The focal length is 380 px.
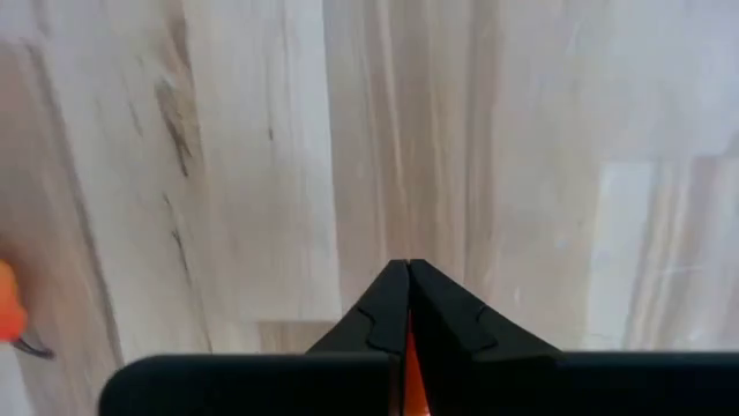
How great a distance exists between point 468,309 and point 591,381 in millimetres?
38

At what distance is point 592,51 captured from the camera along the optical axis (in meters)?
0.11

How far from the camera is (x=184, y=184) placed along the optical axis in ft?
0.42

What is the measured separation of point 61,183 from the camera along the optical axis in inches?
5.12

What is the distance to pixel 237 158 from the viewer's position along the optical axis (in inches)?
4.96

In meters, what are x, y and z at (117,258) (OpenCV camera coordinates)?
(-0.095, 0.018, 0.136)

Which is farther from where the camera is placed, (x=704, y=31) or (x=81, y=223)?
(x=81, y=223)

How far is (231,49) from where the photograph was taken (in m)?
0.12

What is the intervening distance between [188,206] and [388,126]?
0.07 m

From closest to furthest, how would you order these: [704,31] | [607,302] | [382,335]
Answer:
[382,335] → [704,31] → [607,302]

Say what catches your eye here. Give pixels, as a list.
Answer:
- thin orange strip [411, 359]

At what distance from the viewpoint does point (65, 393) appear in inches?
5.90

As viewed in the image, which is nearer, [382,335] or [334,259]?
[382,335]

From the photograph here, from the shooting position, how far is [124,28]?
0.386 feet

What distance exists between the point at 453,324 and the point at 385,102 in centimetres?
7.7

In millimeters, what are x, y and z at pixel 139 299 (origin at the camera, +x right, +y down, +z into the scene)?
(-89, 34, 139)

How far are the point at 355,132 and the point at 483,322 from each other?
76mm

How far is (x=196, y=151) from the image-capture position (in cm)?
12.6
